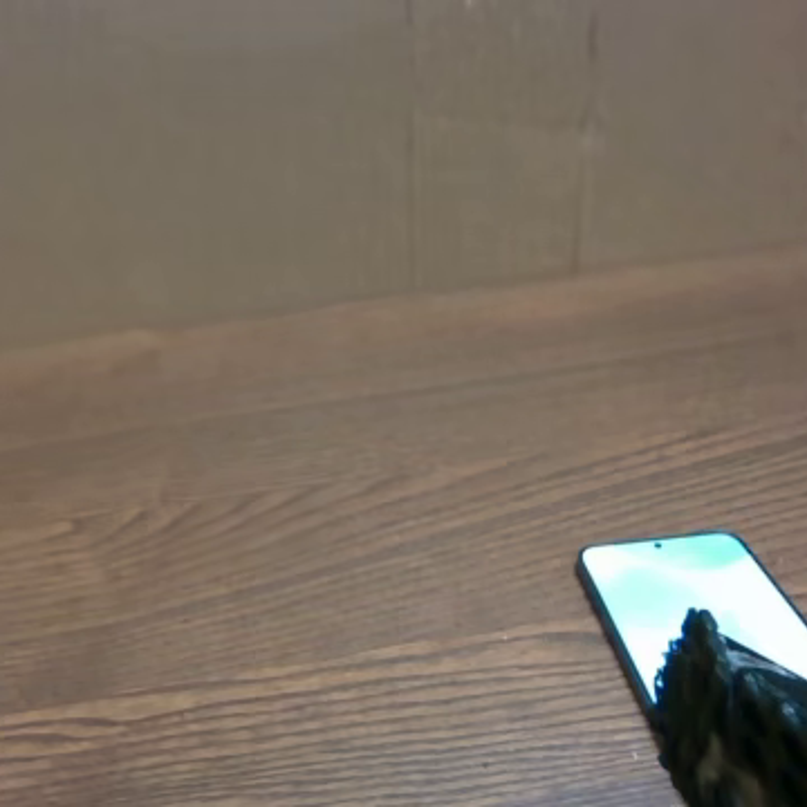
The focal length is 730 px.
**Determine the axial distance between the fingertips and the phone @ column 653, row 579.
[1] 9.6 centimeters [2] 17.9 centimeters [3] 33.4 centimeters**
[2] 17.9 centimeters

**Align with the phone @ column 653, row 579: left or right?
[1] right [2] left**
[1] right

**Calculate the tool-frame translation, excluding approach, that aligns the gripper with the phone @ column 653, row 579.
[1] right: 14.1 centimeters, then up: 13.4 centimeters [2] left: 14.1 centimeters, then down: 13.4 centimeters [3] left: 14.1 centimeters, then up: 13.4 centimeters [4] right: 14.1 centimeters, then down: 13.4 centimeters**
[4] right: 14.1 centimeters, then down: 13.4 centimeters

